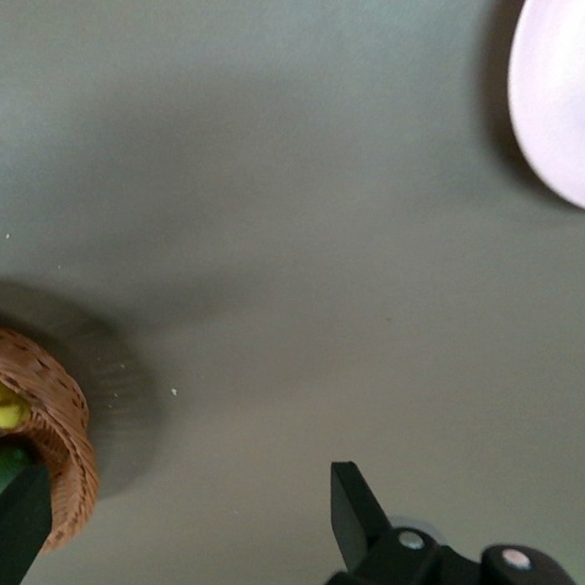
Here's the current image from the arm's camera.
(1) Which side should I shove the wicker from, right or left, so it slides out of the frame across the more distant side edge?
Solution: left
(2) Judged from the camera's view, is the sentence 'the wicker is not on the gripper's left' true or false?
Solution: false
